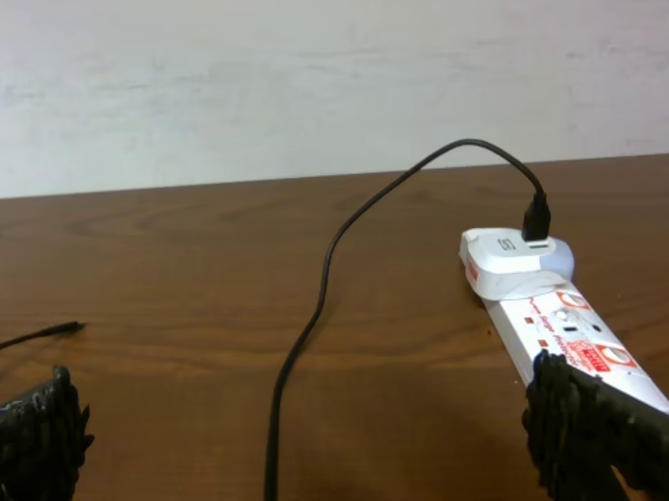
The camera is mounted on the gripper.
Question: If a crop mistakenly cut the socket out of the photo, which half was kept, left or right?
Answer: left

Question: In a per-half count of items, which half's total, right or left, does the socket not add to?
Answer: left

